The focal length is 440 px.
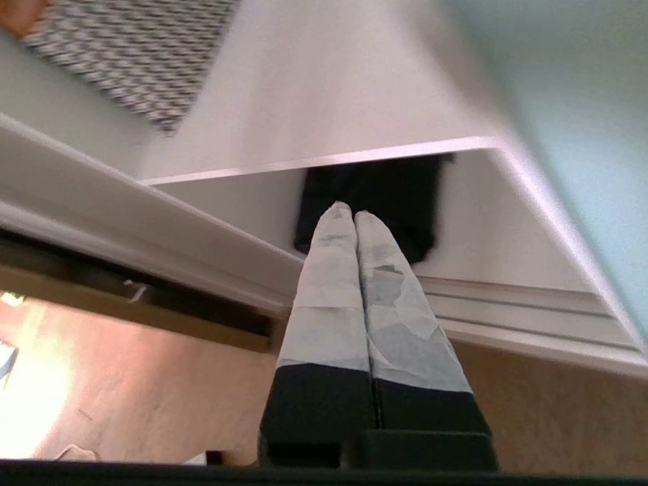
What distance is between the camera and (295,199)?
3.259ft

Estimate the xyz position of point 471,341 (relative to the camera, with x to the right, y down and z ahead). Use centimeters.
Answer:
(27.5, 18.4, 81.6)

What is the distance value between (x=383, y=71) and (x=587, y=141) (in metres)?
0.316

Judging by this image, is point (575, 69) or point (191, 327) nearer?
point (575, 69)

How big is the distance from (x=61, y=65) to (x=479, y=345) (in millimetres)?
818

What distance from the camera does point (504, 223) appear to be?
2.581 ft

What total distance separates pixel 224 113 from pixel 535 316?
58.4cm

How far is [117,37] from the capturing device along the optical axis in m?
0.575

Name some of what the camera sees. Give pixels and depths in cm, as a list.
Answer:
- black bag [397, 189]: 87.6 cm

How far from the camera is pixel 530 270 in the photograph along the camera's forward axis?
0.738 meters

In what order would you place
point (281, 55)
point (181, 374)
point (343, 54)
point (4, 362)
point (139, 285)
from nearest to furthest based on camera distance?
point (343, 54) → point (281, 55) → point (139, 285) → point (181, 374) → point (4, 362)

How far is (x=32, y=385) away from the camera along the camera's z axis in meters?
2.014

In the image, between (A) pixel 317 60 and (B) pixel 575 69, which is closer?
(B) pixel 575 69

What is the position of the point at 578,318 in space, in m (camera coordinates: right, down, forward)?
(0.394, 0.118, 0.678)

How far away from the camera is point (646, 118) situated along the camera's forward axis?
13.3 centimetres

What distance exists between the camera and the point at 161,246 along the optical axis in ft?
2.539

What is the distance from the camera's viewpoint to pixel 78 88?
640 millimetres

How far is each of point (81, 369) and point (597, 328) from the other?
1.842 meters
